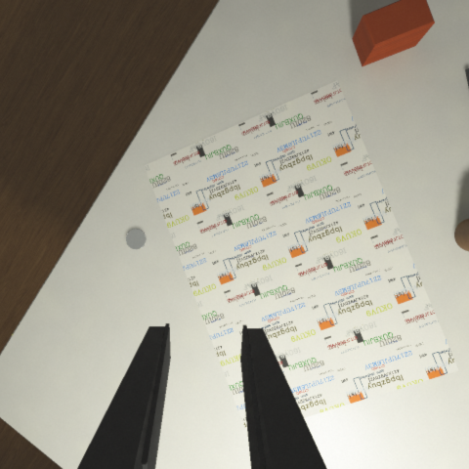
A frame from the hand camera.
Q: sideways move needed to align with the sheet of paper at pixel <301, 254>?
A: 9.1 centimetres to the right, approximately.
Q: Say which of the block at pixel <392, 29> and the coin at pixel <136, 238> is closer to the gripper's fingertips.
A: The closer one is the coin.
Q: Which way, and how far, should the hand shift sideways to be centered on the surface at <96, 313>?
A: 12.2 centimetres to the left, roughly.
